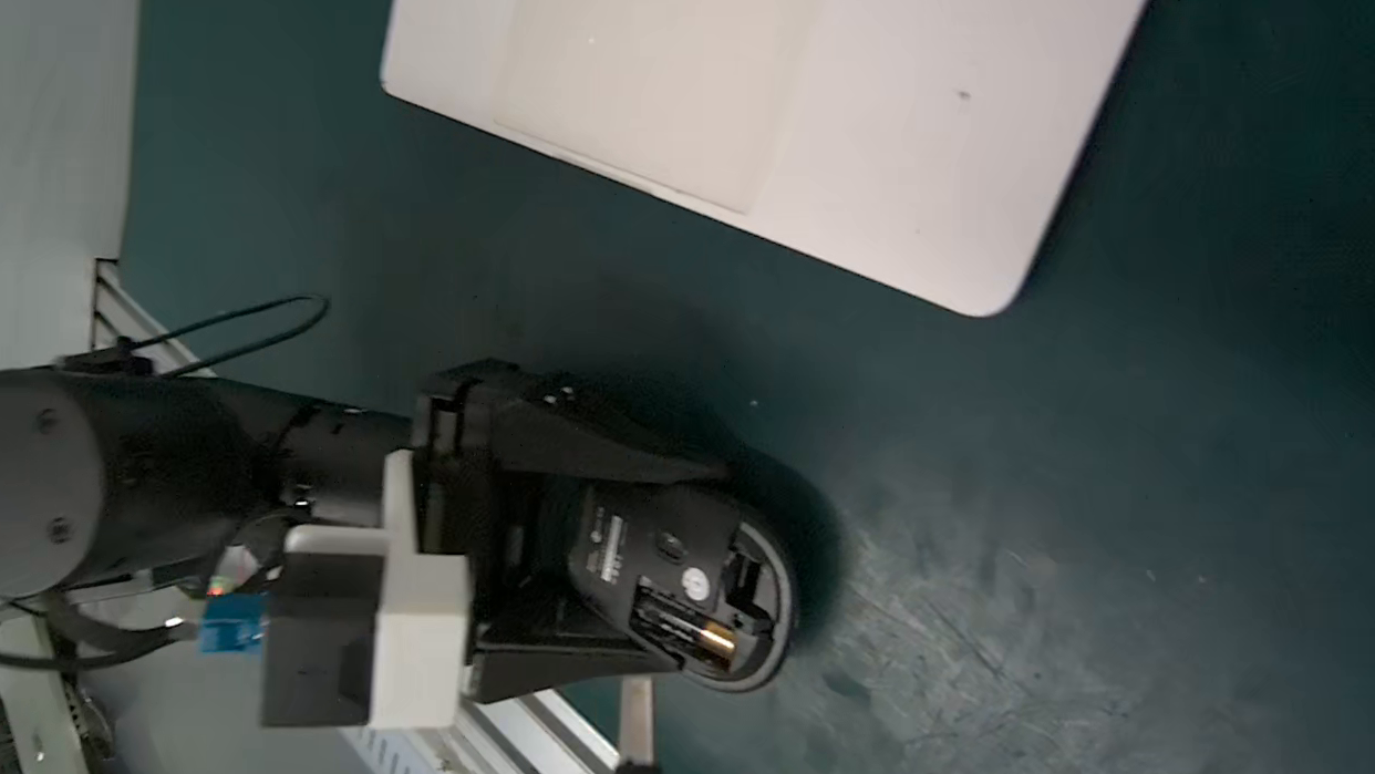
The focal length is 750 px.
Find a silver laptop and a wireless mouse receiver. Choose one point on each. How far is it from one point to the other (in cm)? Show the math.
Silver laptop: at (800, 64), depth ≈ 23.7 cm
Wireless mouse receiver: at (637, 714), depth ≈ 10.2 cm
Difference in the image plane ≈ 15.5 cm
Depth difference = 23.7 − 10.2 = 13.5 cm
Distance = √(difference in the image plane² + depth difference²) = √(15.5² + 13.5²) = 20.6 cm
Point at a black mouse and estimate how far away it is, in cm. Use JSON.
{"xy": [685, 573], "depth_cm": 24.1}
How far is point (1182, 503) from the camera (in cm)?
18.6
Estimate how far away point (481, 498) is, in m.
0.242
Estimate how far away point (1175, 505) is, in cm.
18.7
